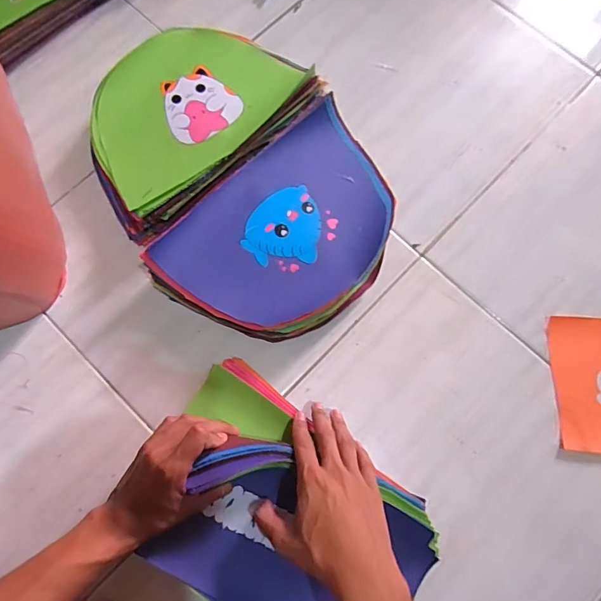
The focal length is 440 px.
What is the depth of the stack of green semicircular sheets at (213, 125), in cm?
59.5
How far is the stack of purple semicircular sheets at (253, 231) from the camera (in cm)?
55.6
